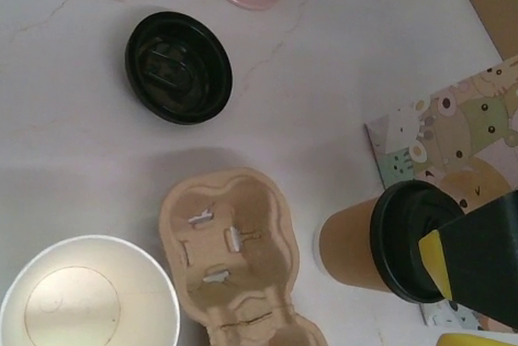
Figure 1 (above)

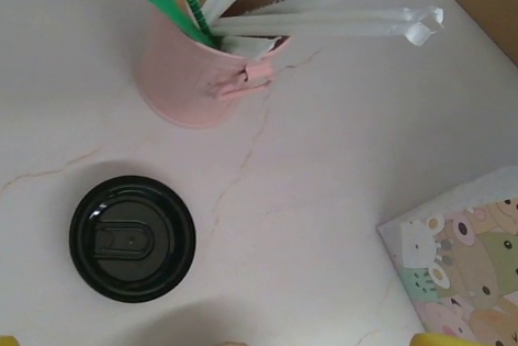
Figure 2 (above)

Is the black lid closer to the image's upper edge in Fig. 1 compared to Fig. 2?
yes

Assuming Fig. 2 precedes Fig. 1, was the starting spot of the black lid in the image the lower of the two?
yes

